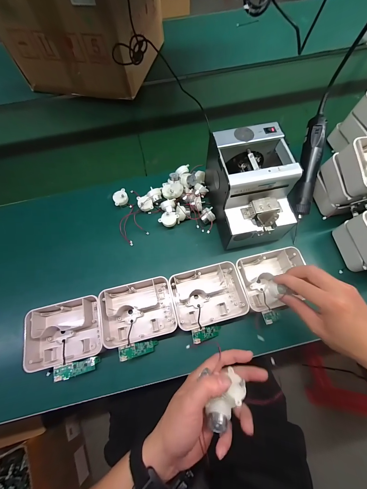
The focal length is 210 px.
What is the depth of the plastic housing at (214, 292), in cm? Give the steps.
Opposite edges: (174, 306), (242, 285)
True size ≈ 13.3 cm
Apparent size = sqrt((242 - 174)^2 + (306 - 285)^2) = 71 px
Distance = focal length * true size / apparent size = 210 * 13.3 / 71 = 39.3 cm
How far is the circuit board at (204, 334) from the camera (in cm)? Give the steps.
Opposite edges: (191, 336), (220, 330)
True size ≈ 5.0 cm
Apparent size = sqrt((220 - 191)^2 + (336 - 330)^2) = 30 px
Distance = focal length * true size / apparent size = 210 * 5.0 / 30 = 35.0 cm
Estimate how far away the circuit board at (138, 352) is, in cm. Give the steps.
Opposite edges: (118, 355), (157, 344)
True size ≈ 6.9 cm
Apparent size = sqrt((157 - 118)^2 + (355 - 344)^2) = 41 px
Distance = focal length * true size / apparent size = 210 * 6.9 / 41 = 35.3 cm
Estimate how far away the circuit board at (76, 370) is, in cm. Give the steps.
Opposite edges: (53, 374), (99, 361)
True size ≈ 8.2 cm
Apparent size = sqrt((99 - 53)^2 + (374 - 361)^2) = 48 px
Distance = focal length * true size / apparent size = 210 * 8.2 / 48 = 35.9 cm
